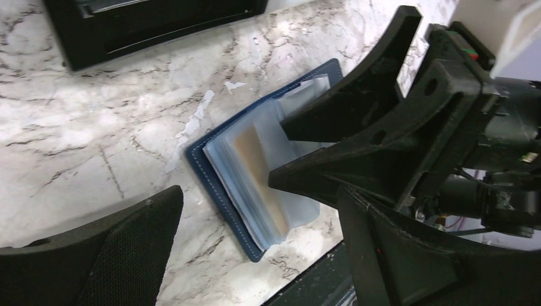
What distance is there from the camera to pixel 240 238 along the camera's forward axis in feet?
0.680

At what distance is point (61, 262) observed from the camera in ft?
0.203

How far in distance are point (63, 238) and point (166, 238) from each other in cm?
4.8

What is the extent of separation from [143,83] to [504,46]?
0.184m

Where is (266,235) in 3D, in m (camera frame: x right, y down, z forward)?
(-0.005, 0.062, 0.218)

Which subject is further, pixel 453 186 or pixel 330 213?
pixel 453 186

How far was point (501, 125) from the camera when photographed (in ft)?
0.469

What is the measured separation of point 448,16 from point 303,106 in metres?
0.464

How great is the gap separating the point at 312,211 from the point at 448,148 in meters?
0.136

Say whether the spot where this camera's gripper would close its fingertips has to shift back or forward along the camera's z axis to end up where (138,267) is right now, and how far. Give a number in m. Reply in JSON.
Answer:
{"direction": "back", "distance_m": 0.051}

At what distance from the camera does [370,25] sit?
1.071 ft

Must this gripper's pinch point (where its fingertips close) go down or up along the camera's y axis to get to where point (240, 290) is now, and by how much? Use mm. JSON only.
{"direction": "down", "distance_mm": 85}

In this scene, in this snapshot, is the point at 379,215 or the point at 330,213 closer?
the point at 379,215

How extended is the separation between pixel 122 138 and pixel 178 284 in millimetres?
99

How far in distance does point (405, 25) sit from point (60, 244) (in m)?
0.191

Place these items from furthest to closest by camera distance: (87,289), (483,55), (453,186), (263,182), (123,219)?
(453,186) > (263,182) > (483,55) > (123,219) > (87,289)

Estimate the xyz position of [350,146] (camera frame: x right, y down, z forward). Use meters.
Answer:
(0.042, -0.005, 0.150)

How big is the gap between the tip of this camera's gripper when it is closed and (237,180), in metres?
0.052

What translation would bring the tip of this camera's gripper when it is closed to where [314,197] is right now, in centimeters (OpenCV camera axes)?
(3.5, 0.8, 3.3)

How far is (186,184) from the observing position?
0.181 m

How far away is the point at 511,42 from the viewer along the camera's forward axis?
0.120 m

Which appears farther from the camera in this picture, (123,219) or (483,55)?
(483,55)

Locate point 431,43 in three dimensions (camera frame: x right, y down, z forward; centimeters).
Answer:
(8.6, -6.2, 15.0)

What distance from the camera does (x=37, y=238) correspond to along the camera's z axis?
0.132 meters

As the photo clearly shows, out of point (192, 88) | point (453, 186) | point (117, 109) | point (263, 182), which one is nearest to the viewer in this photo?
point (117, 109)

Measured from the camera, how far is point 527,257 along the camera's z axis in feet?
0.140

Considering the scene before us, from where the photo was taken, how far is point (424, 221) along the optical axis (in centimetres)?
43.1
